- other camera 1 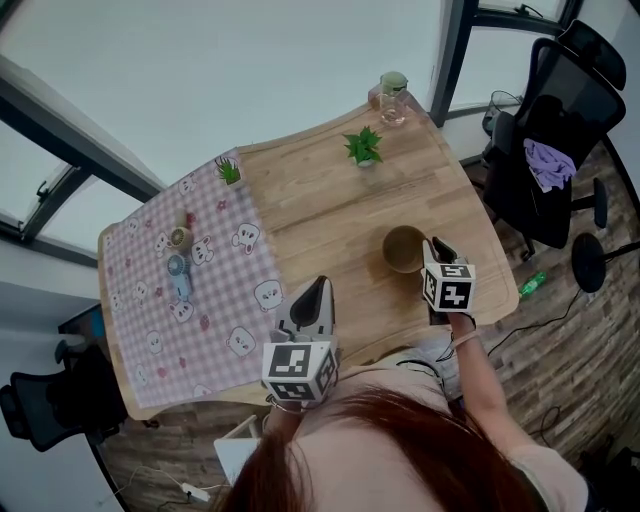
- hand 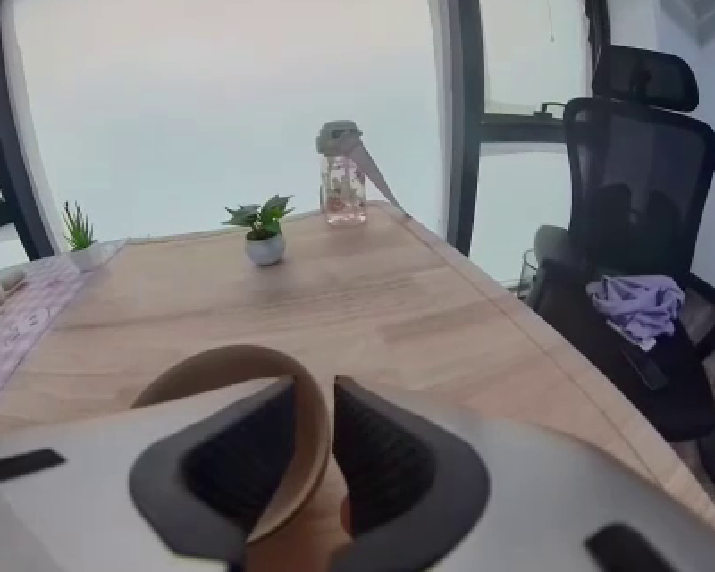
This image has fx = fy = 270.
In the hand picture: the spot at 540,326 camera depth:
253 millimeters.
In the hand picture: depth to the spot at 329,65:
669 millimeters.
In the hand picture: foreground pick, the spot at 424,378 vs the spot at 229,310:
The spot at 424,378.
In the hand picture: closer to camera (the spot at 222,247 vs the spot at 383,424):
The spot at 383,424.
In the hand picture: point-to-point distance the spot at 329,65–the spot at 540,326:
878 millimeters.
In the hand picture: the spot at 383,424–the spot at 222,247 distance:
448 millimeters.
